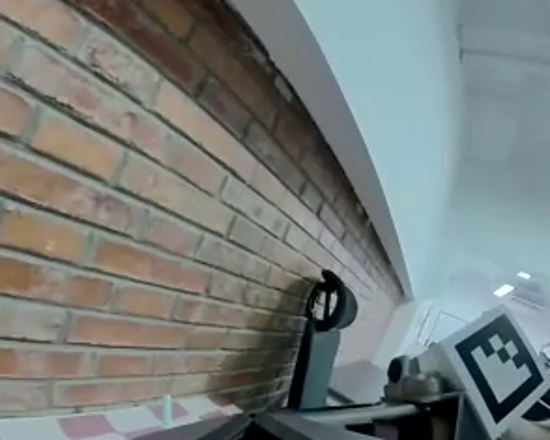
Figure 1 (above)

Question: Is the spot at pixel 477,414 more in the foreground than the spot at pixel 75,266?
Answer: Yes

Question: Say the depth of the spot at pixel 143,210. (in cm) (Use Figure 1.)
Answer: 39 centimetres

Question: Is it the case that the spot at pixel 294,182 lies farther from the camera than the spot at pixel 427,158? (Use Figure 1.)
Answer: No

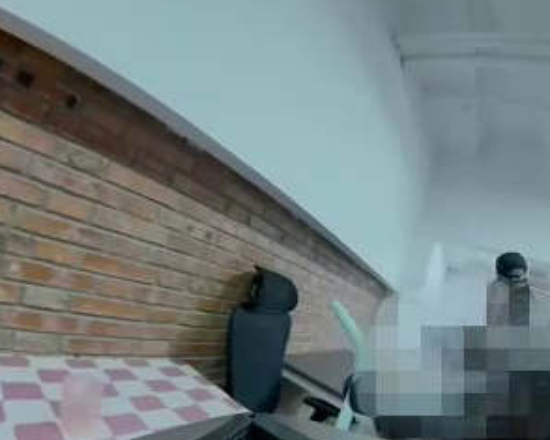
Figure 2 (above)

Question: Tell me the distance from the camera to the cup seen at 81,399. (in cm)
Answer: 36 centimetres

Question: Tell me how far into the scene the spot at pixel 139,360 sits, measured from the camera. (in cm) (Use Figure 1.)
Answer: 42 centimetres

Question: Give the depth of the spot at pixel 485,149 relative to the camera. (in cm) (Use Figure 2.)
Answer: 284 centimetres

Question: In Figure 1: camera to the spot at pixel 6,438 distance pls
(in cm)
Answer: 20 centimetres

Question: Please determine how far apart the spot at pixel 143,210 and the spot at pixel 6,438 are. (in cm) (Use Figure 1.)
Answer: 37 centimetres

